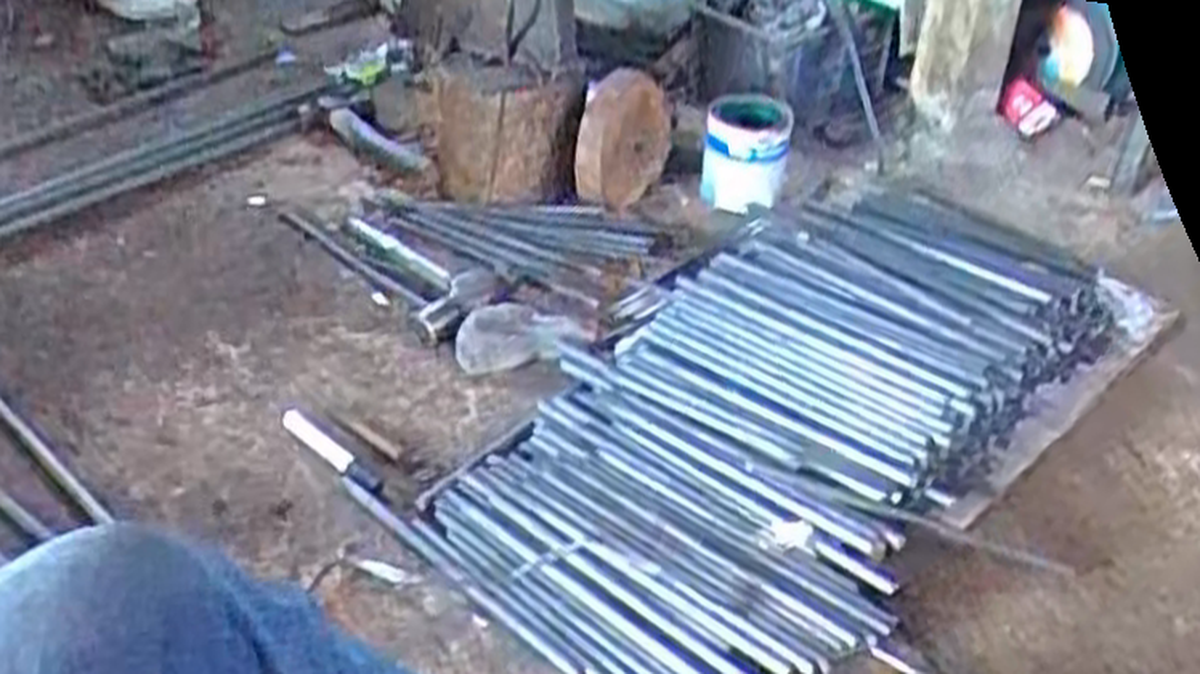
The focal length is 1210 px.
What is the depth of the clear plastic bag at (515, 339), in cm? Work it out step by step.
Edges: (457, 362), (591, 333)
Real size ≈ 14.6 cm
Size in the image = √((591 - 457)² + (362 - 333)²) = 137 px
Distance = focal length · real size / size in the image = 1210 · 14.6 / 137 = 128.9 cm
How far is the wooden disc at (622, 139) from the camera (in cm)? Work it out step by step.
Edges: (642, 71), (607, 206)
Real size ≈ 17.0 cm
Size in the image = √((642 - 607)² + (206 - 71)²) = 139 px
Distance = focal length · real size / size in the image = 1210 · 17.0 / 139 = 148.0 cm
